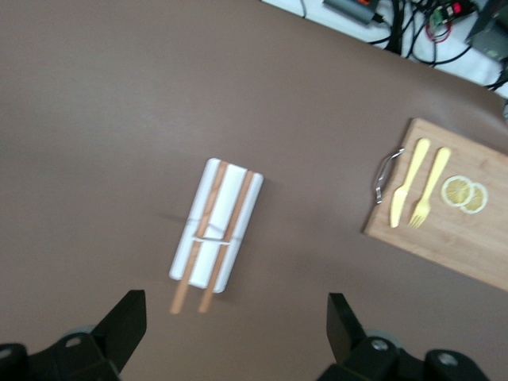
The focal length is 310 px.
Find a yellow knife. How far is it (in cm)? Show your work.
Position in the image: (424, 143)
Opposite edges: (390, 223), (424, 138)
Size in the image = √((424 - 390)² + (223 - 138)²) = 92 px
True size ≈ 17.1 cm
Depth = focal length × true size / size in the image = 310 × 17.1 / 92 = 57.6 cm
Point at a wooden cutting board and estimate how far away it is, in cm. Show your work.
Position in the image: (468, 244)
Opposite edges: (435, 262), (483, 146)
Size in the image = √((483 - 435)² + (262 - 146)²) = 126 px
True size ≈ 24.0 cm
Depth = focal length × true size / size in the image = 310 × 24.0 / 126 = 59.0 cm
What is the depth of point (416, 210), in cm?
58.0
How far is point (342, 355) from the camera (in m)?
0.122
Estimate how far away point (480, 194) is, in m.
0.586
